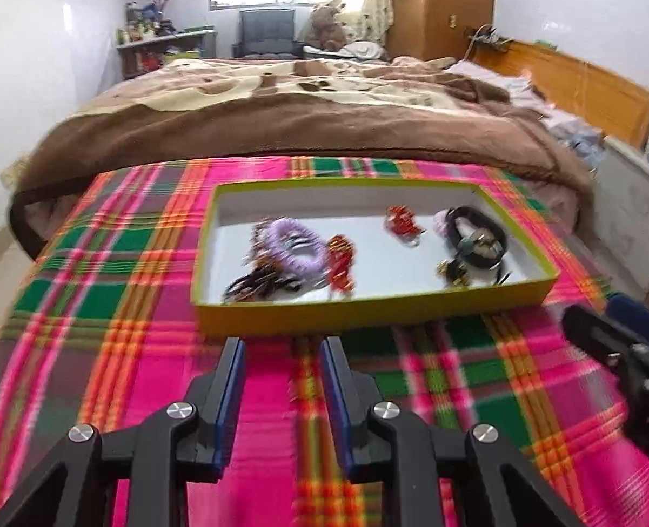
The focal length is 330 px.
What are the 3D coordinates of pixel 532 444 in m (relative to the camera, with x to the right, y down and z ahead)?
(0.133, 0.111, 0.154)

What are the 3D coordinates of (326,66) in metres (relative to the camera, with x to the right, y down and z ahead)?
(0.028, -0.857, 1.270)

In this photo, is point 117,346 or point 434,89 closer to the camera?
point 117,346

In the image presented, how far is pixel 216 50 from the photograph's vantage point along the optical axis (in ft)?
7.560

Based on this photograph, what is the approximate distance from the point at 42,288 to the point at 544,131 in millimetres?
1383

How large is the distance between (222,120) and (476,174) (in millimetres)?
563

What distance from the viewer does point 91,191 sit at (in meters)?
0.337

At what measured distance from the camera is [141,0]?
1.803 m

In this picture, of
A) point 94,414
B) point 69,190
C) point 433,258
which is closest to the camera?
point 94,414

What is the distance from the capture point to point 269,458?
147mm

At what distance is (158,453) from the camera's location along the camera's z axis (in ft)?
0.188

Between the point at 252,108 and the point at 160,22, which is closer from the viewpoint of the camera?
the point at 252,108

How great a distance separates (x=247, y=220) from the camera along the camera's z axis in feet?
0.989

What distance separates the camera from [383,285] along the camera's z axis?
25.0 centimetres

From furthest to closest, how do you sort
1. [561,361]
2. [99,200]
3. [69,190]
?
1. [69,190]
2. [99,200]
3. [561,361]

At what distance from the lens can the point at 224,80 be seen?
0.939m

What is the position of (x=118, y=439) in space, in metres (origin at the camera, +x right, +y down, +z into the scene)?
(-0.050, 0.045, 0.063)

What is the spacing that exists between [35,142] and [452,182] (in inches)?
72.85

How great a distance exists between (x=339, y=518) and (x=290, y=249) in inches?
7.39

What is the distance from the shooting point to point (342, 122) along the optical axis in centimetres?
74.3

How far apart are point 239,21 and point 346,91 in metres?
1.989

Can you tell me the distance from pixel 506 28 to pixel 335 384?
247.9 centimetres

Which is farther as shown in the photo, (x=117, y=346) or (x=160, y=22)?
(x=160, y=22)
